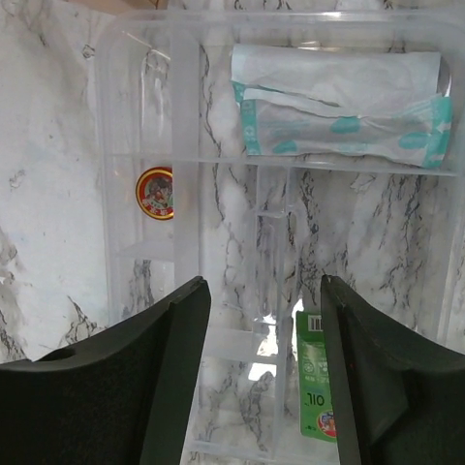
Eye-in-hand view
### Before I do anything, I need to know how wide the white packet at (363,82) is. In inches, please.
~0.9 inches

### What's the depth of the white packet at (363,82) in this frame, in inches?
~6.5 inches

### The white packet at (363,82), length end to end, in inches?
~3.5 inches

